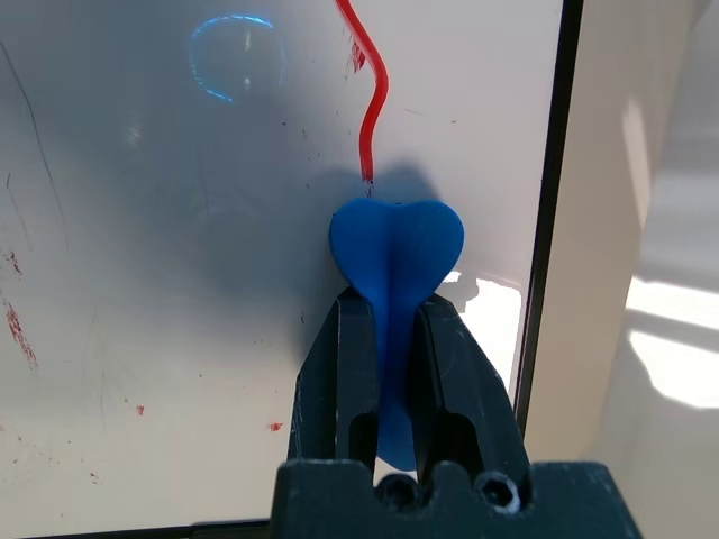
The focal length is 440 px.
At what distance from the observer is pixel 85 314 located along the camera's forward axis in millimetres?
131

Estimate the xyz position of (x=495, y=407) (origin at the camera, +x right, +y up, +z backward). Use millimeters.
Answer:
(26, -25, -80)

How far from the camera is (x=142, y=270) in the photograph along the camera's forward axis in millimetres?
131

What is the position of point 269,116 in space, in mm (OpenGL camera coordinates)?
(-24, 44, -126)

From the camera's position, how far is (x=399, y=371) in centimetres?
10.9

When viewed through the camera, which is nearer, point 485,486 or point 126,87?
point 485,486

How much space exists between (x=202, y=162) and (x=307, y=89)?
36mm

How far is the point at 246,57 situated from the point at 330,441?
101 mm

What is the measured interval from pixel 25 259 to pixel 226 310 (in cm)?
5.7

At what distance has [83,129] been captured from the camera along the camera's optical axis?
11.5cm

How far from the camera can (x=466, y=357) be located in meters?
0.091

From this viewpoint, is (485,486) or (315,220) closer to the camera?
(485,486)

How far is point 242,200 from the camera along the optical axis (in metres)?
0.132

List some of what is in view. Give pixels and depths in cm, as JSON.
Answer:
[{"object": "blue eraser", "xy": [394, 253], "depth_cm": 11.0}]

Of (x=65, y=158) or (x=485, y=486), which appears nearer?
(x=485, y=486)

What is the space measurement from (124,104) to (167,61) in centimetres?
1.6

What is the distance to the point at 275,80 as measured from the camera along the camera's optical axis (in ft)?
0.406

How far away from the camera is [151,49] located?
0.113 meters
